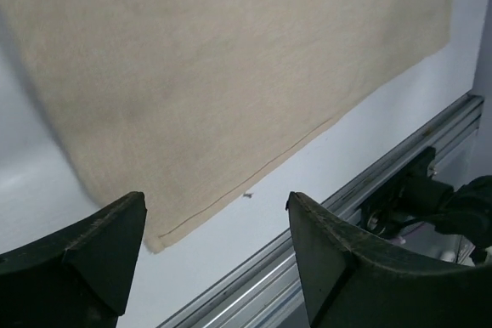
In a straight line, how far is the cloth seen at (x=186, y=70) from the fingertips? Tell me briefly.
4.5 in from the fingertips.
